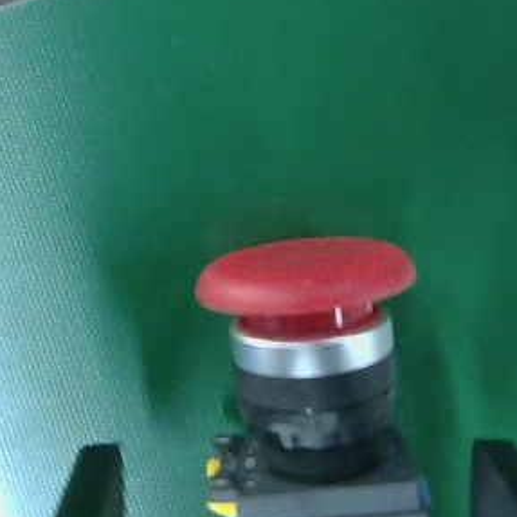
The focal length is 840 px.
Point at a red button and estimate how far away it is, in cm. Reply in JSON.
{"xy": [303, 287], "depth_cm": 14.7}
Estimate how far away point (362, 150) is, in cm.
16.6
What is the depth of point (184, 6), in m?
0.16
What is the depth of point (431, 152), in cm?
16.6
